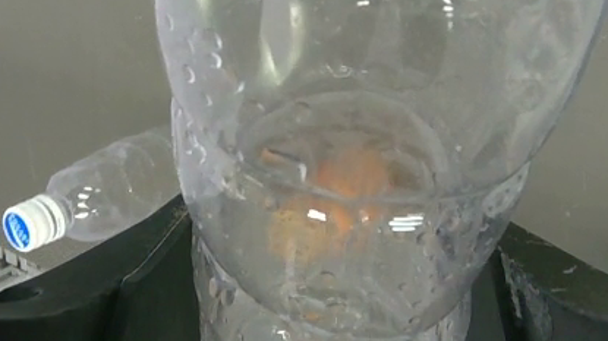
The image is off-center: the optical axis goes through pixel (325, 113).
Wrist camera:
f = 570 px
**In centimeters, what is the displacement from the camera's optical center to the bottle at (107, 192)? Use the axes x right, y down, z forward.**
[-15.1, 5.5, 39.7]

